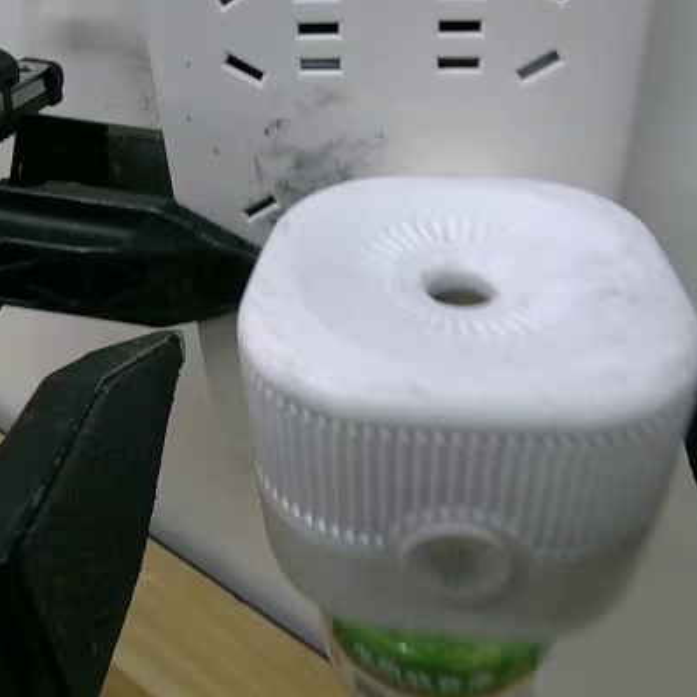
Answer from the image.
Ignore everything else; how wide is the heater at (x=468, y=386)? No need to be exact.
50 millimetres
Let me know the depth of the heater at (x=468, y=386). No need to be exact.
72 millimetres
